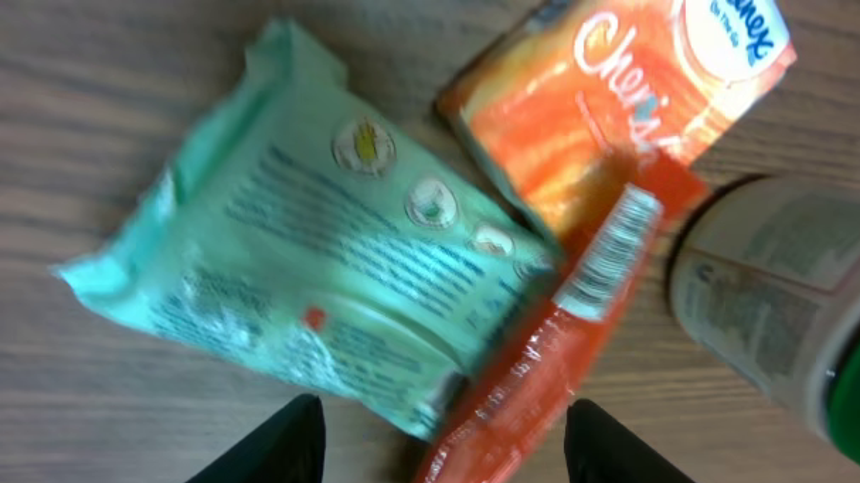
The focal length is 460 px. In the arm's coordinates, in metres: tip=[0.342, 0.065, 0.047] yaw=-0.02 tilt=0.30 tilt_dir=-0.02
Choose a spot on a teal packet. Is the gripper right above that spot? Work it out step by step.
Teal packet: pixel (309, 255)
Spot straight below the gripper: (417, 345)
Error right in the picture: about -0.024 m
Error up in the picture: about 0.030 m
Picture right, in the arm's axes = (cos(yaw), sin(yaw)) = (cos(-0.02), sin(-0.02)) = (1.000, -0.020)
Picture up, in the arm's axes = (-sin(yaw), cos(yaw)) = (0.020, 1.000)
Move = error right * picture right + error up * picture up = -0.024 * (1.000, -0.020) + 0.030 * (0.020, 1.000) = (-0.023, 0.030) m
New position = tip + move = (0.342, 0.065) + (-0.023, 0.030) = (0.319, 0.095) m
Length of the move = sqrt((-0.023)^2 + 0.030^2) = 0.038 m
Lined up (within 0.02 m)? 0.038 >= 0.02, so no
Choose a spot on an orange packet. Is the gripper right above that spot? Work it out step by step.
Orange packet: pixel (517, 398)
Spot straight below the gripper: (417, 345)
Error right in the picture: about 0.025 m
Error up in the picture: about -0.016 m
Picture right, in the arm's axes = (cos(yaw), sin(yaw)) = (cos(-0.02), sin(-0.02)) = (1.000, -0.020)
Picture up, in the arm's axes = (-sin(yaw), cos(yaw)) = (0.020, 1.000)
Move = error right * picture right + error up * picture up = 0.025 * (1.000, -0.020) + (-0.016) * (0.020, 1.000) = (0.025, -0.017) m
New position = tip + move = (0.342, 0.065) + (0.025, -0.017) = (0.367, 0.048) m
Length of the move = sqrt(0.025^2 + (-0.017)^2) = 0.030 m
Lined up (within 0.02 m)? 0.030 >= 0.02, so no
